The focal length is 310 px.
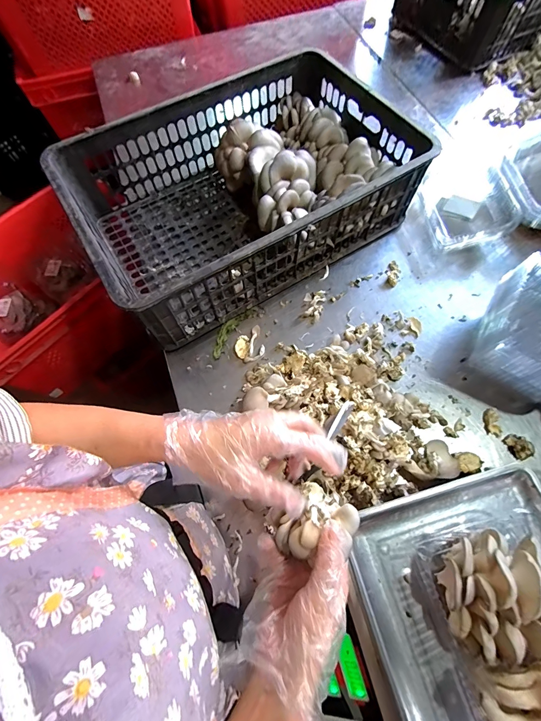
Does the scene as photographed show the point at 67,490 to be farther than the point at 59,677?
Yes

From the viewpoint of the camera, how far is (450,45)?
0.856m

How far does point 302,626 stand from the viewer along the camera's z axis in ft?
0.818

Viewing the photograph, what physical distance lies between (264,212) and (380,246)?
9.83 inches

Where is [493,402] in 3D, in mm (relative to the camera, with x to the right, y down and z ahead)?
(383, 73, 536)

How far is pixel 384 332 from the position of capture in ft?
1.858

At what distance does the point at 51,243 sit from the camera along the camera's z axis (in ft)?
3.406

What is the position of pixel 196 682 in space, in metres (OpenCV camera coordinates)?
(-0.050, 0.218, 0.210)

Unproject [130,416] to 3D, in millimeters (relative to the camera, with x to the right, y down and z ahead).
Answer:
(-142, 56, 316)

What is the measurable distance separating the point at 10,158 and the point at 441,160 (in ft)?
7.612

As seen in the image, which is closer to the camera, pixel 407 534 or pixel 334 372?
pixel 407 534

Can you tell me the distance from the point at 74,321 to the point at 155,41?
942 millimetres

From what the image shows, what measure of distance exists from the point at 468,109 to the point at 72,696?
3.876ft

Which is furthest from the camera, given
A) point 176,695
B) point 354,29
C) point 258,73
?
point 354,29

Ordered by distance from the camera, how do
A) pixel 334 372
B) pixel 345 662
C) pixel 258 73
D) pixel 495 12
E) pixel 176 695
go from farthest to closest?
pixel 495 12 → pixel 258 73 → pixel 334 372 → pixel 345 662 → pixel 176 695

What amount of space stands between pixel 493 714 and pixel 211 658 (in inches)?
9.49

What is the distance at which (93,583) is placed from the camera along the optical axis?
0.582 feet

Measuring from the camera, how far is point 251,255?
1.520 ft

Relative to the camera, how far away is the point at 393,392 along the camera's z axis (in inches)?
20.48

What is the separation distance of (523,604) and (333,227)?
1.785 feet

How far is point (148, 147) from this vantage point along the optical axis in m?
0.620

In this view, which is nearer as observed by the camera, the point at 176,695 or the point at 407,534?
the point at 176,695

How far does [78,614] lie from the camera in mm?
166
